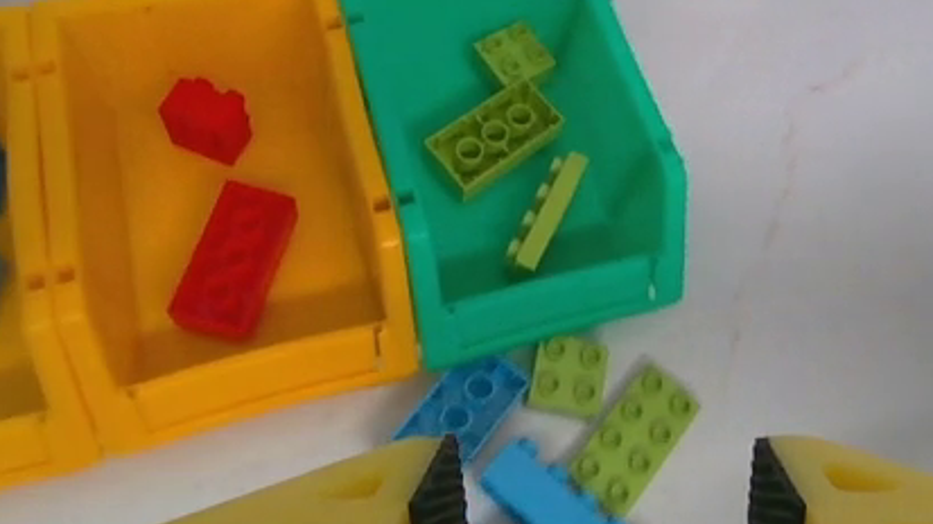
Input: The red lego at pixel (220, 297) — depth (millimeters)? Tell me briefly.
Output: Close to 374 millimeters.
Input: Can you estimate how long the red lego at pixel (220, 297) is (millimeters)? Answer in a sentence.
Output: I'd say 65 millimeters.
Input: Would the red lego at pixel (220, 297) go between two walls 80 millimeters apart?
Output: yes
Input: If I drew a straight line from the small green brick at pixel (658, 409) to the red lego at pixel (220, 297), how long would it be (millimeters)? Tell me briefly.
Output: About 197 millimeters, straight-line.
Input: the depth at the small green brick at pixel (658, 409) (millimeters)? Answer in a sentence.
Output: I'd estimate 400 millimeters.
